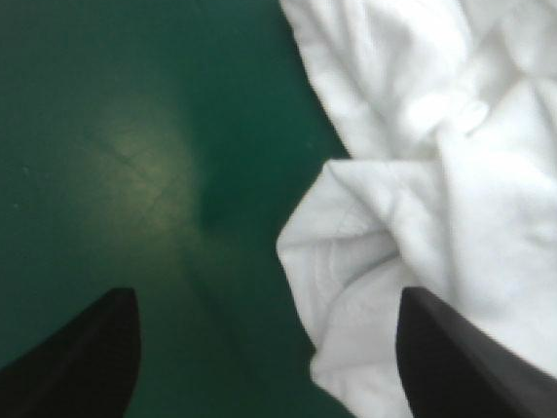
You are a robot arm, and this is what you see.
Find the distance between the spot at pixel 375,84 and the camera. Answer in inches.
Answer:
I'd say 4.7 in.
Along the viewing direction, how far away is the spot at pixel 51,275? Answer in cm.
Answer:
Somewhere near 16.2 cm.
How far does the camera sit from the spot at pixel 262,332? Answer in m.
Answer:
Depth: 0.163 m.
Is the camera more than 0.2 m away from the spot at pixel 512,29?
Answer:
nope
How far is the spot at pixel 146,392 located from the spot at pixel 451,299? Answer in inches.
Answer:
Roughly 4.5 in in a straight line.
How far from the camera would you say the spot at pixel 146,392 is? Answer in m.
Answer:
Estimated at 0.177 m.
